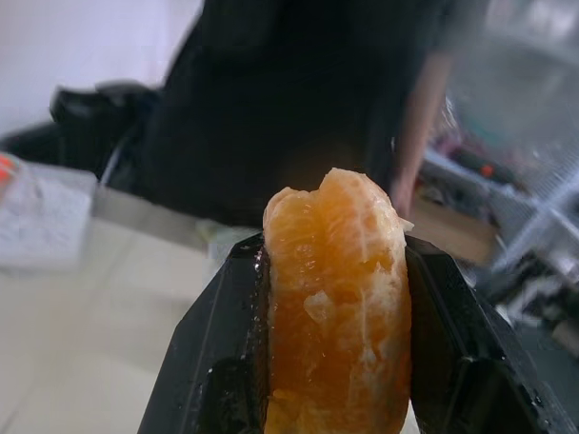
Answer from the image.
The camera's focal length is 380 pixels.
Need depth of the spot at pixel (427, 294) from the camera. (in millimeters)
The spot at pixel (427, 294) sits about 70 millimeters away.

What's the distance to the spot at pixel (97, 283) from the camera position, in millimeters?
413 millimeters from the camera.

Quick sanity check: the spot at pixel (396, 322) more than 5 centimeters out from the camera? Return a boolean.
true

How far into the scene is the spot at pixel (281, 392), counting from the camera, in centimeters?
It's roughly 7.5 centimeters from the lens.

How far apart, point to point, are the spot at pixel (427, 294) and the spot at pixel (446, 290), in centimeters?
About 0.3 centimeters, straight-line.

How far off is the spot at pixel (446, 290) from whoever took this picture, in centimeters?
I'd say 6.9 centimeters.

